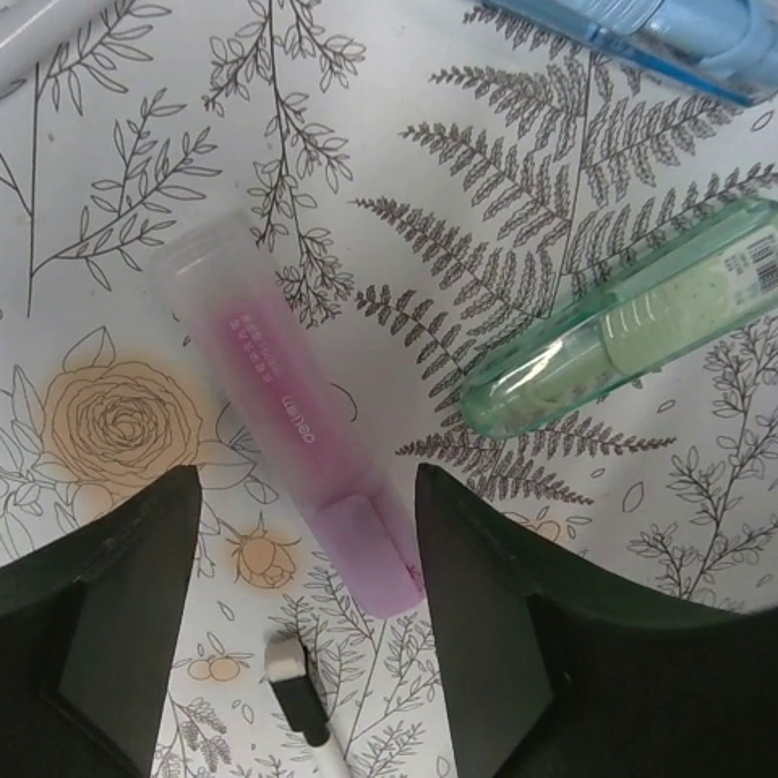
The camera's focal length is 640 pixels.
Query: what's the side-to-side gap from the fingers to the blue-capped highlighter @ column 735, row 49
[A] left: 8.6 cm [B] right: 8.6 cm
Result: B
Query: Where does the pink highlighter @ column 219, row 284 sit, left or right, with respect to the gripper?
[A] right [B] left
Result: B
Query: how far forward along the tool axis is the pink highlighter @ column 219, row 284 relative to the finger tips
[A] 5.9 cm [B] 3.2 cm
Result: B
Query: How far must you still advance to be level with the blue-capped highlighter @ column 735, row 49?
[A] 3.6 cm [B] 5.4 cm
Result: B
